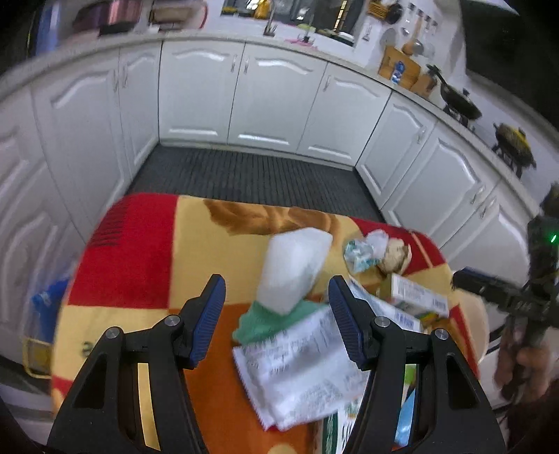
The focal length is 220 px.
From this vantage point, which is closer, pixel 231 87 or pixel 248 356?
pixel 248 356

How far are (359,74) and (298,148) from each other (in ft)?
2.09

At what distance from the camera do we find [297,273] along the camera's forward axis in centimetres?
15.0

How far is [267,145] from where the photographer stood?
50.92 inches

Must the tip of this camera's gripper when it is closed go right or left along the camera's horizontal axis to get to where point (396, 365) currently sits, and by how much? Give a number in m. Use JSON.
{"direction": "right", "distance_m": 0.039}

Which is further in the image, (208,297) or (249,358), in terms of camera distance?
(249,358)

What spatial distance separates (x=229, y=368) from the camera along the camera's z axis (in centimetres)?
15.5

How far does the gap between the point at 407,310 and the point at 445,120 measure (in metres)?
0.96

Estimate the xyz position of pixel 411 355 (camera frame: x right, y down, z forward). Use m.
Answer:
(0.052, 0.049, 0.059)

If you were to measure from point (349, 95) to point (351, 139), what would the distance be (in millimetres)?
328

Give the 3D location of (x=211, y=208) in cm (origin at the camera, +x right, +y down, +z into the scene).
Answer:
(-8.3, -2.6, 26.8)

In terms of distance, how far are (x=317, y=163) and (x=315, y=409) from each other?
4.862 ft

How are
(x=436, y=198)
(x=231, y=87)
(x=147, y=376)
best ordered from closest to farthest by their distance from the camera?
(x=147, y=376) → (x=436, y=198) → (x=231, y=87)

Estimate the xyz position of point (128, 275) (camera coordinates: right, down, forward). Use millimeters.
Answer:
(-154, 49, 182)

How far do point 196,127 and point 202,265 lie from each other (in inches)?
47.56

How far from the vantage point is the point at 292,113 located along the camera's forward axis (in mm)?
1145

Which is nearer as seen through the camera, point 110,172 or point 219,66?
point 110,172

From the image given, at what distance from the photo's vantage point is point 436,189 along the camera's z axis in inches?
30.45

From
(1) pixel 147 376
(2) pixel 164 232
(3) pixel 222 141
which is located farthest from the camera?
(3) pixel 222 141

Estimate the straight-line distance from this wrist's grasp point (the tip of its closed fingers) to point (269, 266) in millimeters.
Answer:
24

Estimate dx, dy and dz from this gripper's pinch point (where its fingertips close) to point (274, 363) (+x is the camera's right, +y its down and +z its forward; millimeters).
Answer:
(-1, 61, 2)

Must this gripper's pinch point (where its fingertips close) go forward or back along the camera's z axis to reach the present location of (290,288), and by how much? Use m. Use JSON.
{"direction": "forward", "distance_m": 0.021}

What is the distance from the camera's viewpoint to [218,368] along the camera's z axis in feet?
0.50

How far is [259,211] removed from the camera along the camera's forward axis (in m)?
0.28

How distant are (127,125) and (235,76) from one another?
0.61 meters

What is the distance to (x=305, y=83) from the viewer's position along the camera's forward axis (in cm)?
99.6

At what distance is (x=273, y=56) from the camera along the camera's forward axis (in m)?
0.86
